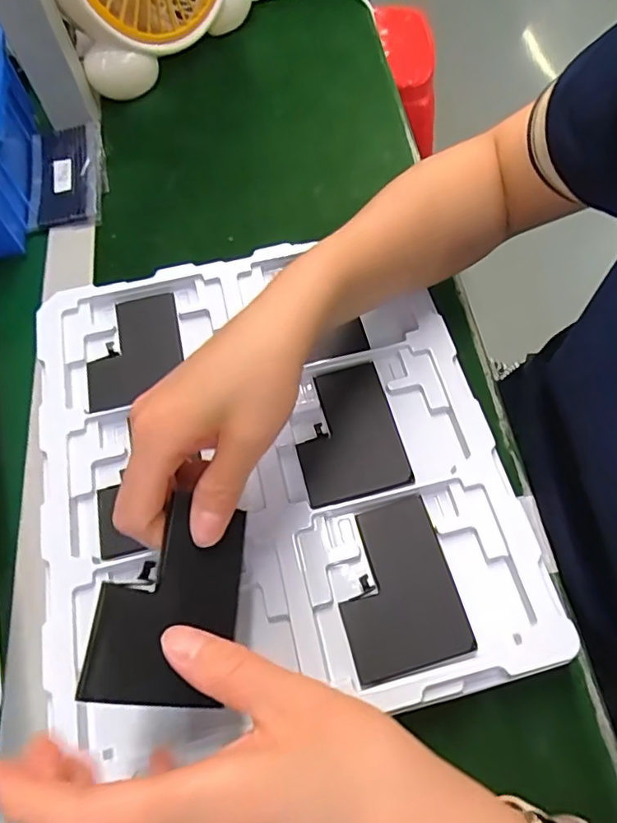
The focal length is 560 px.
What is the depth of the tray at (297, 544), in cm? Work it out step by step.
Edges: (42, 689), (549, 570)
True size ≈ 33.3 cm
Size in the image = √((549 − 42)² + (689 − 570)²) = 521 px
Distance = focal length × true size ÷ size in the image = 560 × 33.3 ÷ 521 = 35.8 cm
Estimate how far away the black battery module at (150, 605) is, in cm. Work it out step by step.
Edges: (186, 491), (147, 706)
True size ≈ 9.9 cm
Size in the image = √((186 − 147)² + (706 − 491)²) = 219 px
Distance = focal length × true size ÷ size in the image = 560 × 9.9 ÷ 219 = 25.3 cm
